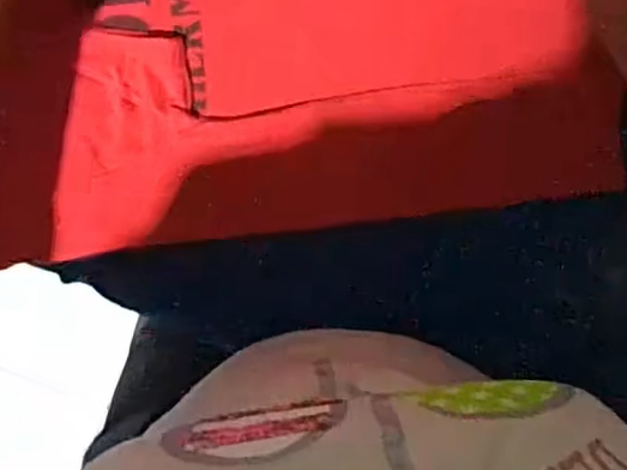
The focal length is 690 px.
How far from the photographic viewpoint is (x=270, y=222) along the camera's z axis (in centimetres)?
50.1

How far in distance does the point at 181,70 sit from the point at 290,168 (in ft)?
0.330

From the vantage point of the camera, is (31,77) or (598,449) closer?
(598,449)

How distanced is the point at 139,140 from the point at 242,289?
0.132 meters

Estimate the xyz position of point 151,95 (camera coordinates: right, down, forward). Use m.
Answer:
(-0.107, -0.095, 0.463)

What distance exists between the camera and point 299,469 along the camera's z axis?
0.840 feet

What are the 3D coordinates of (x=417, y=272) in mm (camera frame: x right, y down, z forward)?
(77, 26, 507)

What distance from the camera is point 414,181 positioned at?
1.622 feet

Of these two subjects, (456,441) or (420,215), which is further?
(420,215)

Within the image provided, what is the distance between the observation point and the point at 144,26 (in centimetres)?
46.3

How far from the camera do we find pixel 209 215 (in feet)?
1.604

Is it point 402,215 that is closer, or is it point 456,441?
point 456,441

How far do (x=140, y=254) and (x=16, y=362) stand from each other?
99.0cm

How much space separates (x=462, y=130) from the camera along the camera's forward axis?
479 millimetres

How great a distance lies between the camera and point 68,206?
458 millimetres

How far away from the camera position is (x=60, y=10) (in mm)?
456

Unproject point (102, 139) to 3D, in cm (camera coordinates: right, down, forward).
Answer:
(-13.7, -6.4, 46.0)

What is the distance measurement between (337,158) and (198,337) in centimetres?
16.6

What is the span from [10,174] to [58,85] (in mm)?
65

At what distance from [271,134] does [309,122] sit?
2.8cm

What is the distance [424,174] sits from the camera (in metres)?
0.492
